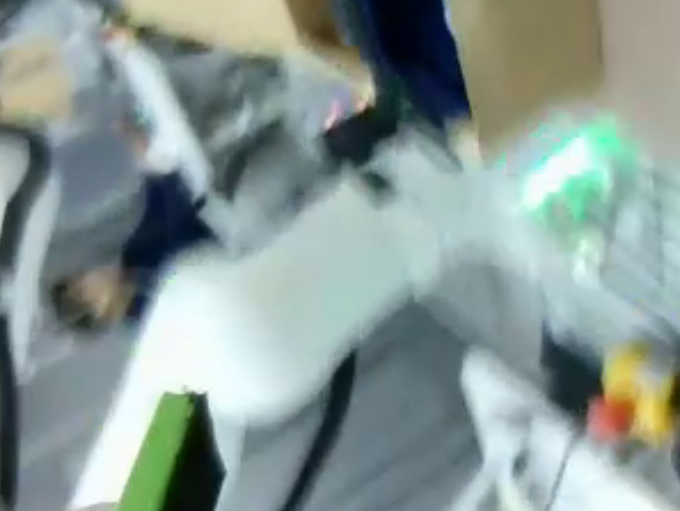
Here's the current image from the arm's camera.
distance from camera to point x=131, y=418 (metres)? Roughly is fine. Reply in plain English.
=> The estimated depth of point x=131, y=418 from the camera is 0.65 metres.
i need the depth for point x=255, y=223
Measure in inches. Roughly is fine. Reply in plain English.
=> Point x=255, y=223 is at a depth of 99 inches.
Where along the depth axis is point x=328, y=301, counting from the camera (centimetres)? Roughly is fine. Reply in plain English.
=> Point x=328, y=301 lies at roughly 62 centimetres from the camera.
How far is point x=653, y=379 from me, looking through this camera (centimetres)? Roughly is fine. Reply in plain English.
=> Seen from the camera, point x=653, y=379 lies at a depth of 77 centimetres.
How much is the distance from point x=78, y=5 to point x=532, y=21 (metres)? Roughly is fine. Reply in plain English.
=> The distance from point x=78, y=5 to point x=532, y=21 is 2.63 metres.
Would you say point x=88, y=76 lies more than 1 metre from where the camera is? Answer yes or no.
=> yes
